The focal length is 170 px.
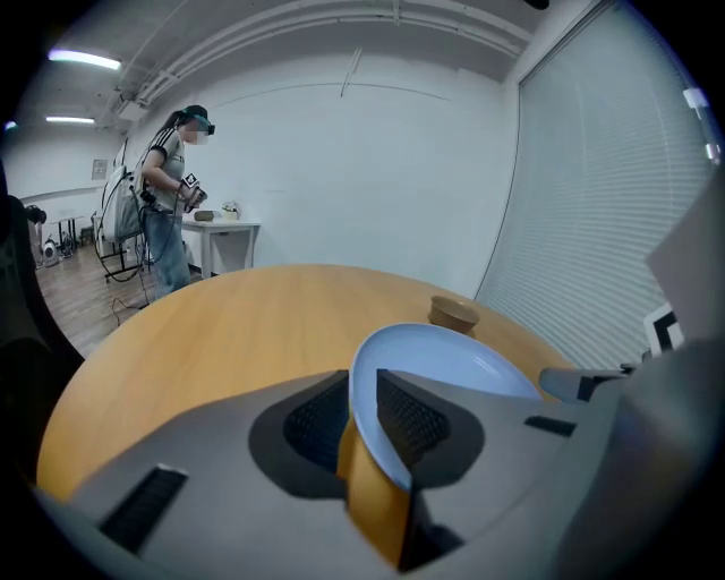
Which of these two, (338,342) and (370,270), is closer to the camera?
(338,342)

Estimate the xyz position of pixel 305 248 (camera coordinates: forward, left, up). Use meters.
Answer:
(1.352, 0.476, 0.329)

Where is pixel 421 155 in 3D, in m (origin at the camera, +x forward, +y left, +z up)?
(1.025, -0.433, 0.971)

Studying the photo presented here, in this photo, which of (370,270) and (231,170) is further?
(231,170)

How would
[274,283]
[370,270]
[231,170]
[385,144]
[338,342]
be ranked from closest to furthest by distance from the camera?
1. [338,342]
2. [274,283]
3. [370,270]
4. [385,144]
5. [231,170]

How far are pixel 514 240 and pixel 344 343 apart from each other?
1.058 m

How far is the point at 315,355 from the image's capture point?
7.61 inches

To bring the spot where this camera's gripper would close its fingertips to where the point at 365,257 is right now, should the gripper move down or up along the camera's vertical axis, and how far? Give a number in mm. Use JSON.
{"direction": "up", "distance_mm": 292}

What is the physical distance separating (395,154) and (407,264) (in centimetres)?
83.7

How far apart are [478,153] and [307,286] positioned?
1534 millimetres

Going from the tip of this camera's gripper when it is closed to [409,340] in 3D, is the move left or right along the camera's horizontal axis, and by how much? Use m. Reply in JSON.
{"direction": "right", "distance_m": 0.059}

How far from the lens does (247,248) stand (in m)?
1.412

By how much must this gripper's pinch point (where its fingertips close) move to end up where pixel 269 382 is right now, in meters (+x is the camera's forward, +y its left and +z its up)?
(0.031, 0.099, -0.038)

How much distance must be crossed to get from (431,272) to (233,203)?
6.012 feet

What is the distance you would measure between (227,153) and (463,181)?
2.194 meters

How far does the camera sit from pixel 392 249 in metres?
1.264

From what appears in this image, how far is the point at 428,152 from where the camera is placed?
1.009 m

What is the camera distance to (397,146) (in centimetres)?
103.0

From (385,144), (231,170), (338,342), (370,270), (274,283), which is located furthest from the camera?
(231,170)

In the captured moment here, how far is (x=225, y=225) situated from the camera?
3.247 feet

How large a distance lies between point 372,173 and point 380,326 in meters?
1.231

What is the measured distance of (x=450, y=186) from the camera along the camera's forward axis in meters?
1.060

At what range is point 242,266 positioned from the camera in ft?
4.891

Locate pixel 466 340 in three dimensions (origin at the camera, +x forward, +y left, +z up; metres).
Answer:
(0.237, -0.162, -0.082)

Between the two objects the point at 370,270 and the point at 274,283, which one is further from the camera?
the point at 370,270

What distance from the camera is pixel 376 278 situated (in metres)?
0.571

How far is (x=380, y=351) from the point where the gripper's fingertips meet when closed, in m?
0.095
